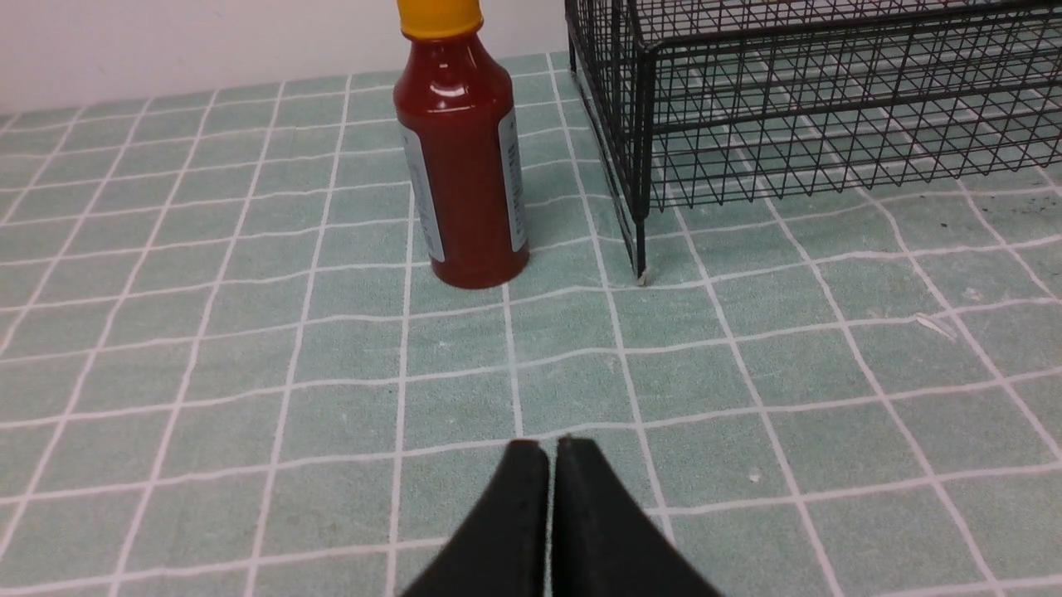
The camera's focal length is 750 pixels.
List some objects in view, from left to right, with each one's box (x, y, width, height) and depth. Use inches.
1. red sauce bottle: [393, 0, 136, 289]; 11.9 in
2. black wire mesh basket: [566, 0, 496, 276]; 18.9 in

